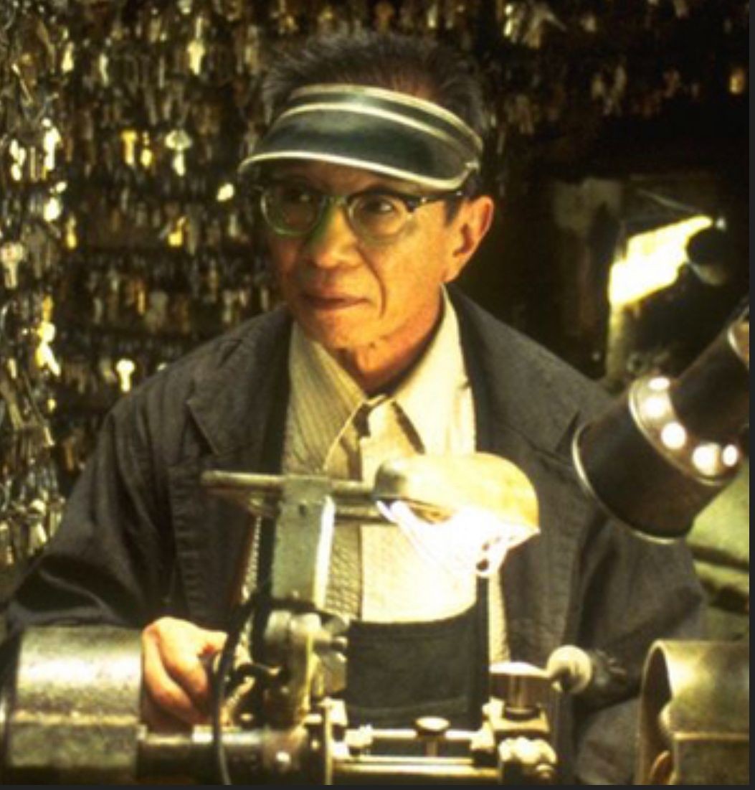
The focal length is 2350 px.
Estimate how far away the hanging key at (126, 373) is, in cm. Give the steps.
Edge pixels: (129, 358), (122, 392)
Real size ≈ 3.1 cm
Size in the image = sqrt((129 - 122)^2 + (392 - 358)^2) = 35 px
Depth = focal length * real size / size in the image = 2350 * 3.1 / 35 = 208.1 cm
